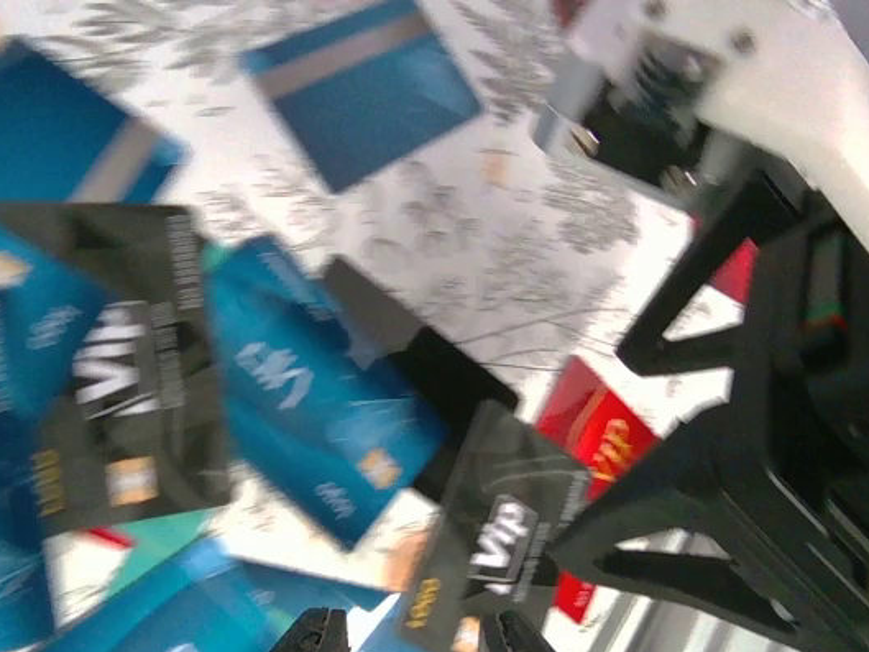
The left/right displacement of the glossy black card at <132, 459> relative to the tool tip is 2.9 in left.
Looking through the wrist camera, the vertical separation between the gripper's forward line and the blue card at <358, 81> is 2.6 in up.
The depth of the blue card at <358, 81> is 9.8 in.
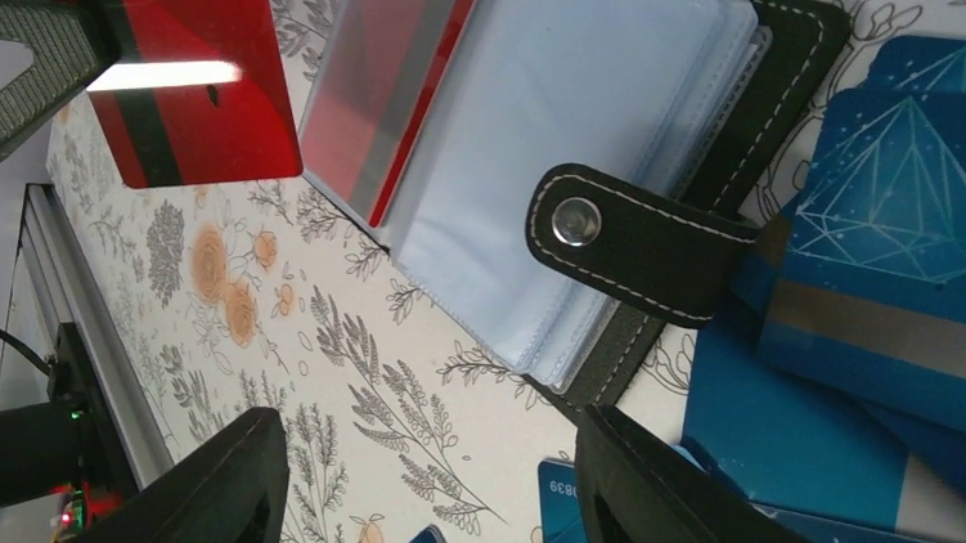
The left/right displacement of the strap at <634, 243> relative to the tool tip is 1.5 in right.
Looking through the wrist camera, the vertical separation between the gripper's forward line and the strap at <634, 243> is 1.0 in up.
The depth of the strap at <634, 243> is 4.1 in.
